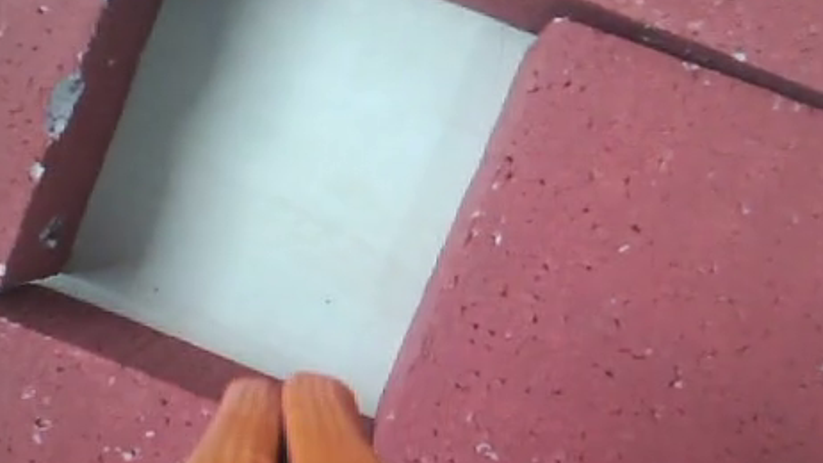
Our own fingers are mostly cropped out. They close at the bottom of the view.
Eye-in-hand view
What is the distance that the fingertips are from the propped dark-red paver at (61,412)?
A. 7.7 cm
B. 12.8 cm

B.

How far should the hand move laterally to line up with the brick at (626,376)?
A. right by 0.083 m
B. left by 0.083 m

A.

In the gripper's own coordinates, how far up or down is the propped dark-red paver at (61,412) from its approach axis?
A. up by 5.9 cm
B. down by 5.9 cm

B.

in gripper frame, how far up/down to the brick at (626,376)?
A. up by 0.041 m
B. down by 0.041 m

B.

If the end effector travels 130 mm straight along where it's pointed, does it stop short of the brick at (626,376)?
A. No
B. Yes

A.

